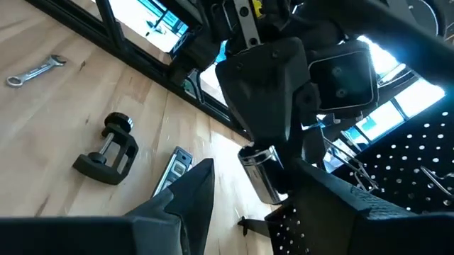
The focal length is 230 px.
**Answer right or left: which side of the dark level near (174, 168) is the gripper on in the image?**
Right.

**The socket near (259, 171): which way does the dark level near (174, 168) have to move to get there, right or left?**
Right.

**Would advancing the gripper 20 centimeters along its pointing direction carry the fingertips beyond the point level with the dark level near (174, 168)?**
Nope.

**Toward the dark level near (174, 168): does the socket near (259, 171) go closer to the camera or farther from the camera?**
Farther.

